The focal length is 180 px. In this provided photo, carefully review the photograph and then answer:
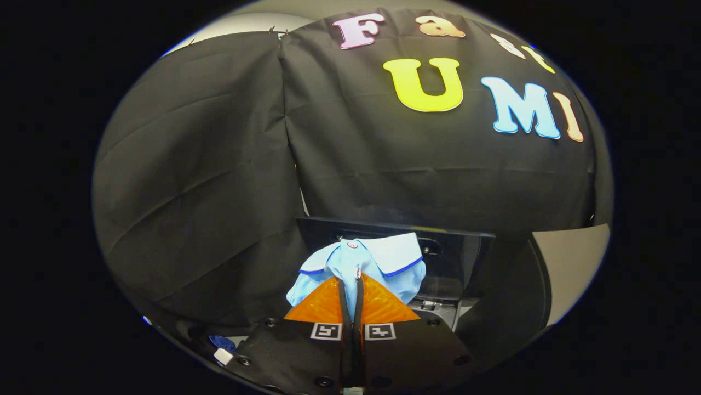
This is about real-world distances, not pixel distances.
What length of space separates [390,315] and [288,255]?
75.7cm

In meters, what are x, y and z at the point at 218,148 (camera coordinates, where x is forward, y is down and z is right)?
(0.494, -0.240, -0.514)

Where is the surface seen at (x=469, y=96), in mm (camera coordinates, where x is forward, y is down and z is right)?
(481, -501, 458)

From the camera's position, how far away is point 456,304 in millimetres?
277

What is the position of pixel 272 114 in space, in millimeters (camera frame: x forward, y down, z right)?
(630, -451, -365)

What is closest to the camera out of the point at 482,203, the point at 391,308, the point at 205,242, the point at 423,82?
the point at 391,308

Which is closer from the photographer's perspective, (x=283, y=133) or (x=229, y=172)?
(x=229, y=172)

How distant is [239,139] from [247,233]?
1.409 ft

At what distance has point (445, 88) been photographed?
508 millimetres

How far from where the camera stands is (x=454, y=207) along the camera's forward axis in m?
0.731

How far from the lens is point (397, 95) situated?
1.962 feet

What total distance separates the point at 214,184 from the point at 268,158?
25.7 cm

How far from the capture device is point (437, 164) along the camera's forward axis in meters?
0.681

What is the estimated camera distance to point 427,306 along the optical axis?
0.980 feet

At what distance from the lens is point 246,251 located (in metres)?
0.606

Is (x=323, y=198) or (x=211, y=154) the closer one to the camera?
(x=211, y=154)

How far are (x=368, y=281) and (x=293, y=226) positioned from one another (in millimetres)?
702

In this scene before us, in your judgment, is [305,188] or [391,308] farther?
[305,188]

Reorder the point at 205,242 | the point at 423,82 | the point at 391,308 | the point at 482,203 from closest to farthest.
the point at 391,308
the point at 205,242
the point at 423,82
the point at 482,203

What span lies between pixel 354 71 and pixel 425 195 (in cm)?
71.7

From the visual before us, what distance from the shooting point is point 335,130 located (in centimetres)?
70.8

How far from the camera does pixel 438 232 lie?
0.243m

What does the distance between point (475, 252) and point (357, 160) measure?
2.118 feet
